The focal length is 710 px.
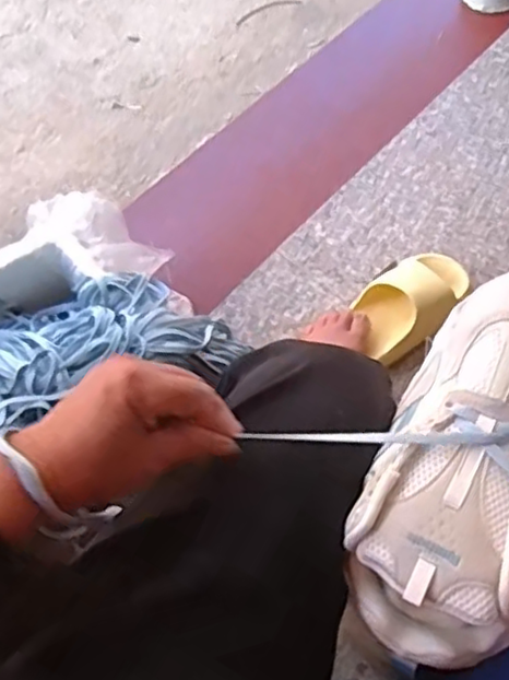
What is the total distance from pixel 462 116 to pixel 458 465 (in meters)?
0.849

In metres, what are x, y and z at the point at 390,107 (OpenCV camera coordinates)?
(0.220, -0.375, 1.119)

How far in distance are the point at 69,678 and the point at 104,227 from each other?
584 mm

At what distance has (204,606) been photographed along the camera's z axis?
408mm

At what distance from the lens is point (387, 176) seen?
1061 mm

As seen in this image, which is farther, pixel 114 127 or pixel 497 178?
pixel 114 127

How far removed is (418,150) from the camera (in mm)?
1082

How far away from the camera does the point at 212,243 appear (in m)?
1.033

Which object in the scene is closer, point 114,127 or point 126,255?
point 126,255

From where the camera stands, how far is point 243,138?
1110 millimetres

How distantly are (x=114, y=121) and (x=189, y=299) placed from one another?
15.20 inches

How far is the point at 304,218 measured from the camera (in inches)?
41.25

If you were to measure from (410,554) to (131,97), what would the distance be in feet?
3.292

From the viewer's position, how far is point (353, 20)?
122.8 centimetres

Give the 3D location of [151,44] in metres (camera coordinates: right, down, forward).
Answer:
(-0.182, -0.526, 1.264)

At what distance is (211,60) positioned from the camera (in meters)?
1.214

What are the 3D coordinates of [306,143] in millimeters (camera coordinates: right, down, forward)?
(81, -305, 1092)

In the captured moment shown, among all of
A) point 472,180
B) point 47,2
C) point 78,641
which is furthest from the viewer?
point 47,2

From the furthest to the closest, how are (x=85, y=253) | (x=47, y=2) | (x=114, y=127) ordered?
(x=47, y=2)
(x=114, y=127)
(x=85, y=253)

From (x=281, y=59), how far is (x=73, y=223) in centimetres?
54.1

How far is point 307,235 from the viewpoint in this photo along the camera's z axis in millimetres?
1028

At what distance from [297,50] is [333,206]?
341mm

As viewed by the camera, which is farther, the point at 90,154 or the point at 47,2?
the point at 47,2
